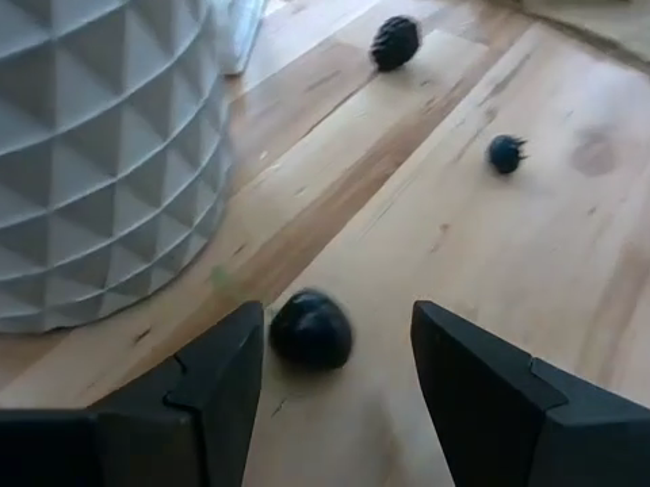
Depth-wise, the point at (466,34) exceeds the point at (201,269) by 0.11 metres.
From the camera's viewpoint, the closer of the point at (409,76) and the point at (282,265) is the point at (282,265).
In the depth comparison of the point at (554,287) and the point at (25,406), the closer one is the point at (25,406).
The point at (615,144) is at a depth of 0.21 metres.
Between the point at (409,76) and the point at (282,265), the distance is 0.14 metres.
